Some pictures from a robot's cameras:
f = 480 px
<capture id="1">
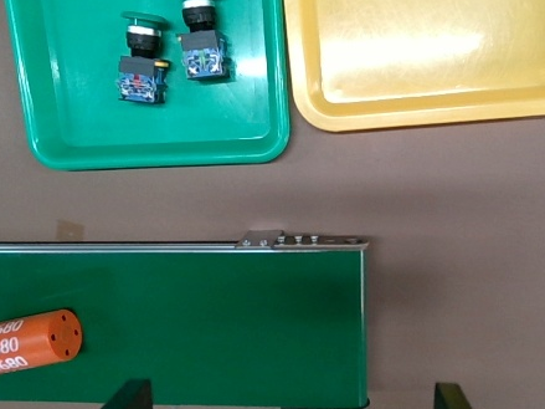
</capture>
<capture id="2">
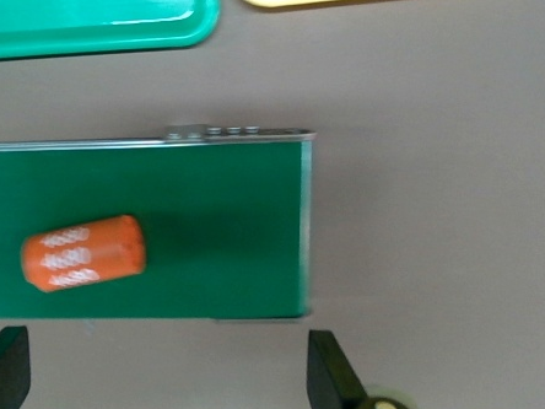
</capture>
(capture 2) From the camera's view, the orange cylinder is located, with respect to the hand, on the left.
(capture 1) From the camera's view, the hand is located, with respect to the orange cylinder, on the right.
